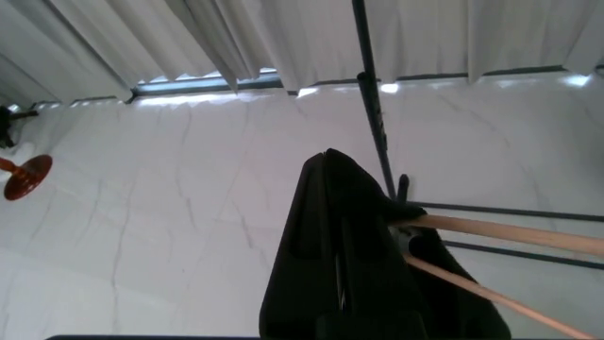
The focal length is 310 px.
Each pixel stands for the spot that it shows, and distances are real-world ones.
Operator: How far from the spot at (x=351, y=83) is the spot at (x=300, y=149)?
Robot: about 50 centimeters
Operator: Tell me the distance from the viewpoint to the spot at (x=495, y=34).
Robot: about 134 centimeters
Operator: Let me check the distance from the spot at (x=495, y=34) to the spot at (x=445, y=147).
Robot: about 55 centimeters
